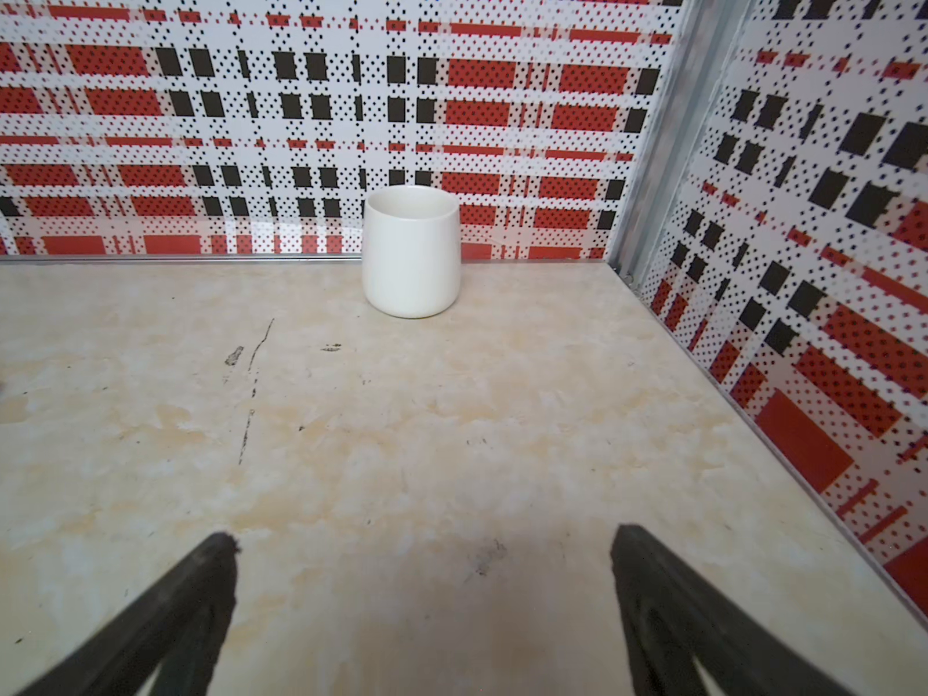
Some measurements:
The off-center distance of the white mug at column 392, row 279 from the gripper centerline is 2.7 cm left.
